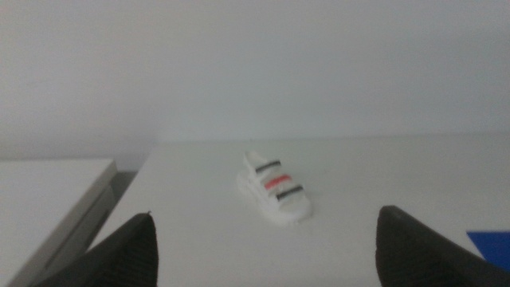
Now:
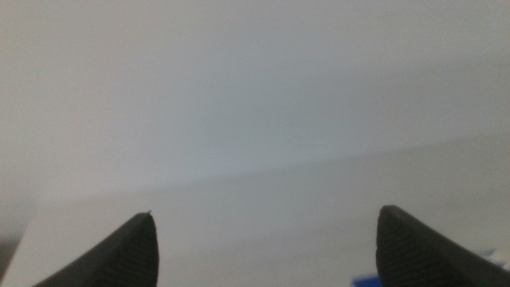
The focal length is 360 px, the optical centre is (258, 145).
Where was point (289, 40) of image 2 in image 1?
out of view
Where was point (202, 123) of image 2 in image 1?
[308, 79]
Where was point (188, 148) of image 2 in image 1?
[291, 103]
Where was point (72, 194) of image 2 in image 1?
[183, 135]
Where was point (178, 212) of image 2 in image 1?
[277, 159]
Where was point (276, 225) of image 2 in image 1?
[376, 180]
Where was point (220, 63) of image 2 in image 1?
[333, 16]
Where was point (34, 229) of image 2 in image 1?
[150, 158]
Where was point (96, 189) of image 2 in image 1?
[203, 134]
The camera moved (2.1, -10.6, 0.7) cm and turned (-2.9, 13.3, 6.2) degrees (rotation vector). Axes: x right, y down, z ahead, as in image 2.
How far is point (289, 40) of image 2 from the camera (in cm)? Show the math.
In image 1: out of view, so can't triangulate
Estimated depth ≈ 55.3 cm
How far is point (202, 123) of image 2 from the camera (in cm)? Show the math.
In image 1: (308, 79)
Lens distortion: small
Without the rotation = (308, 79) rotated by (2.9, -13.3, -6.2) degrees = (216, 60)
Shift in y = 60 − 123 = -63 px
Pixels from centre = 60 − 145 = -85 px
Depth = (focal length × move down − pixels from centre × move ahead) / shift = (360 × (-10.6) − (-85) × 0.7) / (-63) = (-3816 − (-59.5)) / (-63) = -3756.5 / (-63) = 59.6 cm
